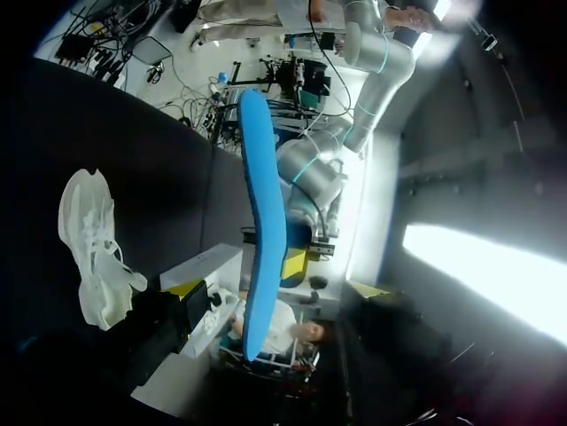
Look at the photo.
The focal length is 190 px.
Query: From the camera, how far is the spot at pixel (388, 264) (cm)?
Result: 394.4 centimeters.
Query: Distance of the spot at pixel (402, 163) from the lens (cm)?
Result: 373.7 centimeters.
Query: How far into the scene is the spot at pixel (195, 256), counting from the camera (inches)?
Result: 22.6 inches.
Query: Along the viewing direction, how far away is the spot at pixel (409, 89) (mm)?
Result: 2862 millimeters.
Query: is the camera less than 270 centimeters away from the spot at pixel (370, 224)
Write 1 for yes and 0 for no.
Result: 0
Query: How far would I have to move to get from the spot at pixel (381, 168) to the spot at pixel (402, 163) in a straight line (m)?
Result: 0.597 meters.
